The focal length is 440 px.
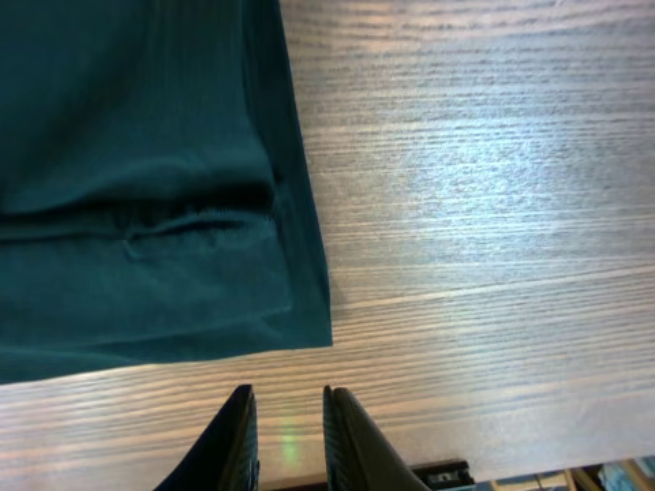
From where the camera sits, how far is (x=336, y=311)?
221mm

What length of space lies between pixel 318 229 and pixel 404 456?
25.6 centimetres

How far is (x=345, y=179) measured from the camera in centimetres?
16.9

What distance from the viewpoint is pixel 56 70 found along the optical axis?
12.4 cm

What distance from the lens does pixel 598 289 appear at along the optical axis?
24.4cm

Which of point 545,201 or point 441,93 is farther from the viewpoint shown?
point 545,201

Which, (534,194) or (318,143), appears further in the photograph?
(534,194)

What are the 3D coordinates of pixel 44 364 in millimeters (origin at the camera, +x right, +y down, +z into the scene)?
(-132, 56, 198)

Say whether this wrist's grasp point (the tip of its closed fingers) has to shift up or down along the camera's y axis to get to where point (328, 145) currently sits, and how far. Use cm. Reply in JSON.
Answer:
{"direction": "up", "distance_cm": 7.0}

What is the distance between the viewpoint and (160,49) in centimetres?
12.3

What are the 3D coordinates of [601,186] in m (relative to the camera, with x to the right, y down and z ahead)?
(0.116, -0.025, 0.194)

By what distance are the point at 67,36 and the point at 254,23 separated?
5.3cm

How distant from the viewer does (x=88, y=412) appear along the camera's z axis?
0.25m

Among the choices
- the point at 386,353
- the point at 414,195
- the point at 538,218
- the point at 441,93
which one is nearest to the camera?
the point at 441,93

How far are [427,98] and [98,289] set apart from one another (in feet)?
0.47

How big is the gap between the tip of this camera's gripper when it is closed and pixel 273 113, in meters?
0.09

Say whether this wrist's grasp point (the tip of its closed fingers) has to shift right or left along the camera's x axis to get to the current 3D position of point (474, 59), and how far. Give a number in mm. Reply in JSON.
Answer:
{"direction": "right", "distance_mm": 54}

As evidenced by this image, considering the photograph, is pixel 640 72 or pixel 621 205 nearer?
pixel 640 72

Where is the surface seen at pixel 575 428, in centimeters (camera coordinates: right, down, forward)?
(20.0, 14.9, 37.0)

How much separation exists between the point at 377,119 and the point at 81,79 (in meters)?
0.10

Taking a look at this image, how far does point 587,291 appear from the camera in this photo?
244 millimetres

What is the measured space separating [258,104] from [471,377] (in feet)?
0.74

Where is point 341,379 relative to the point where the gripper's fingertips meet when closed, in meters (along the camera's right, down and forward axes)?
(0.014, 0.045, 0.169)

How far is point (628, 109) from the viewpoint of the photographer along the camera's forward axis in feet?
0.56

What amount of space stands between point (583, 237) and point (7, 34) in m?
0.24

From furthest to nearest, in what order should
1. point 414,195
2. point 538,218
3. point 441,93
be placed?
point 538,218 → point 414,195 → point 441,93

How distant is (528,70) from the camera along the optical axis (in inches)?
5.98
